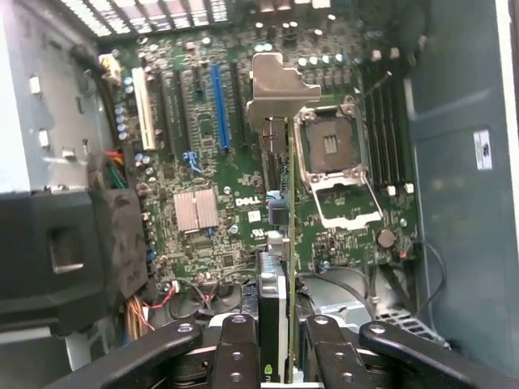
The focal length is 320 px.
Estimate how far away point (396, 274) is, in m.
0.381
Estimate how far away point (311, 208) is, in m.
0.359
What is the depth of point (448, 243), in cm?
31.1
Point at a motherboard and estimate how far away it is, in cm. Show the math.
Pixel: (206, 174)
Edge pixels: (130, 161), (407, 130)
Apparent size = sqrt((407 - 130)**2 + (161 - 130)**2) = 279 px
Real size ~ 30.8 cm
Depth = focal length * real size / apparent size = 320 * 30.8 / 279 = 35.3 cm
